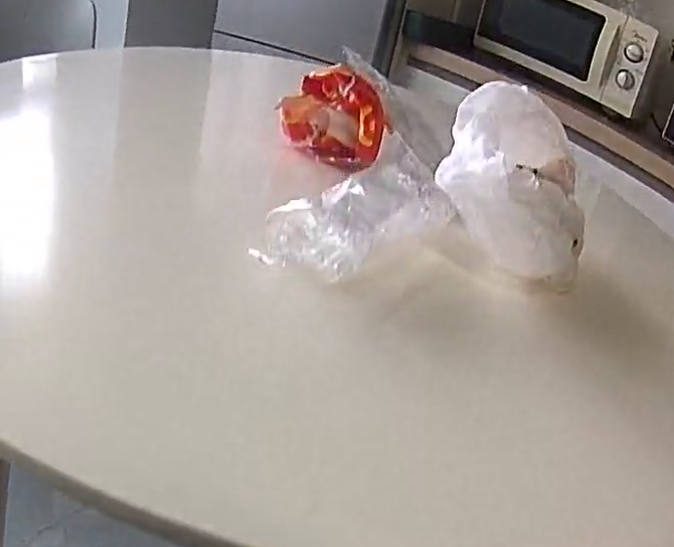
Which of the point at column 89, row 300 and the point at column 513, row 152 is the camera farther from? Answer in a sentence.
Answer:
Between the point at column 89, row 300 and the point at column 513, row 152, the object deeper in the scene is the point at column 513, row 152.
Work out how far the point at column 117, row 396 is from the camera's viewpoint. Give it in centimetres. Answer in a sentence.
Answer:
The z-distance from the camera to the point at column 117, row 396 is 19.1 centimetres.
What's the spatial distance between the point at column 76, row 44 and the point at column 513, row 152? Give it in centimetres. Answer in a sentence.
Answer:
The real-world distance between the point at column 76, row 44 and the point at column 513, row 152 is approximately 98.8 centimetres.
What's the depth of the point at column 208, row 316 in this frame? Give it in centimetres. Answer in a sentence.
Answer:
The point at column 208, row 316 appears at a camera distance of 24.5 centimetres.
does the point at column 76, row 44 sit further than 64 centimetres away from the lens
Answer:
Yes
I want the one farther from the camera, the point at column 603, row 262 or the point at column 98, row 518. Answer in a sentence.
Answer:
Of the point at column 603, row 262 and the point at column 98, row 518, the more distant from the viewpoint is the point at column 98, row 518.
